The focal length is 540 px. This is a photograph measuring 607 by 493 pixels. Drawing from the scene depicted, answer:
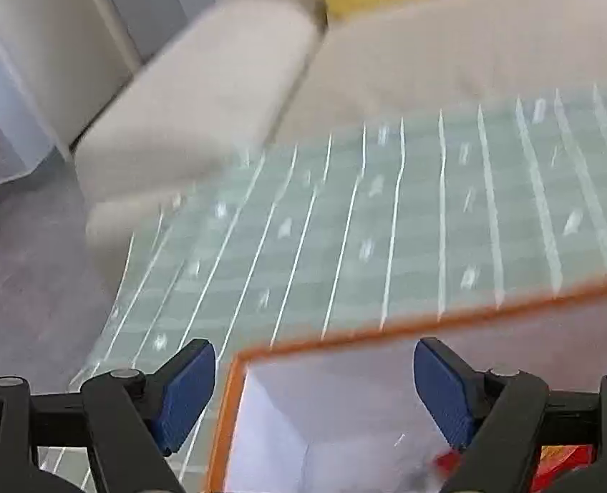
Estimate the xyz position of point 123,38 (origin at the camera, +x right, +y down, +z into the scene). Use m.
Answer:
(-0.993, -1.131, 2.658)

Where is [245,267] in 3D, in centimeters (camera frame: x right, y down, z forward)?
(-5.9, 2.1, 54.0)

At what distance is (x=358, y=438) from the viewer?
1.139 ft

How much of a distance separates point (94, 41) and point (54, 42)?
307 mm

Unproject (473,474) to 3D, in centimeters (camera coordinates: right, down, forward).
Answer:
(2.4, 3.2, 6.8)

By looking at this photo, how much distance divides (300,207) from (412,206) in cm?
12.9

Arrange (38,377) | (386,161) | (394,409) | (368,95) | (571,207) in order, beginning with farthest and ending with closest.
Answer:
(38,377), (368,95), (386,161), (571,207), (394,409)

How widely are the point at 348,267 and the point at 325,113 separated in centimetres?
31.0

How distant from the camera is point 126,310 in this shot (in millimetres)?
557

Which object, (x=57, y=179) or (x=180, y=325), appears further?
(x=57, y=179)

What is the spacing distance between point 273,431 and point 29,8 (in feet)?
8.112

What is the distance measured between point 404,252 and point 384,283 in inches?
1.53

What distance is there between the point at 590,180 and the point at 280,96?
52.5cm

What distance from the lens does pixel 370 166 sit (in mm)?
594

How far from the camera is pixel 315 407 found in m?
0.325

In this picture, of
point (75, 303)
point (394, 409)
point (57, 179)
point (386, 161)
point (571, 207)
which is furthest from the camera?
point (57, 179)

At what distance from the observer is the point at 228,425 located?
0.270m

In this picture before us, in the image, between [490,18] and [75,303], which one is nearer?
[490,18]

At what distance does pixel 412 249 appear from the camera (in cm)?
47.5

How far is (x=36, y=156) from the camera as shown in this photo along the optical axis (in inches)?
82.18

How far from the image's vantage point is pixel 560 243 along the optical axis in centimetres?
41.1

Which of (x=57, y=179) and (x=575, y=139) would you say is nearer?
(x=575, y=139)

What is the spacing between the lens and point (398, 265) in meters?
0.465
